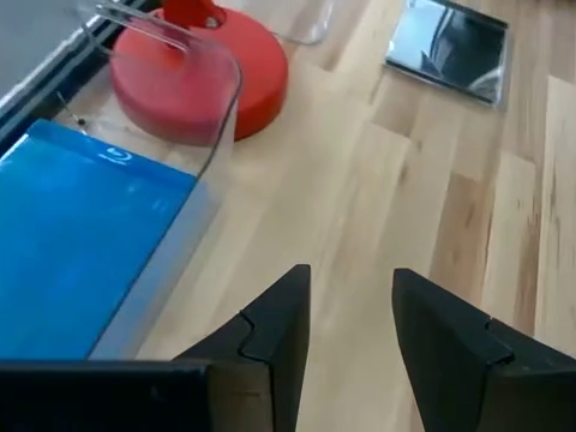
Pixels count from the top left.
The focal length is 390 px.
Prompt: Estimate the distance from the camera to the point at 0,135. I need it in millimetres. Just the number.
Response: 291

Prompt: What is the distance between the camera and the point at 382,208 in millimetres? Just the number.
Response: 316

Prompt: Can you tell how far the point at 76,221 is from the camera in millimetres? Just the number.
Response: 271

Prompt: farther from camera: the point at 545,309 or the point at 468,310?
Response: point at 545,309

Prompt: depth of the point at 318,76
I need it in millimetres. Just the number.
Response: 383

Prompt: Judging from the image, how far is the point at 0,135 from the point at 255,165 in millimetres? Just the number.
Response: 178

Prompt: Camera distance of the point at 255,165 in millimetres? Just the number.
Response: 325

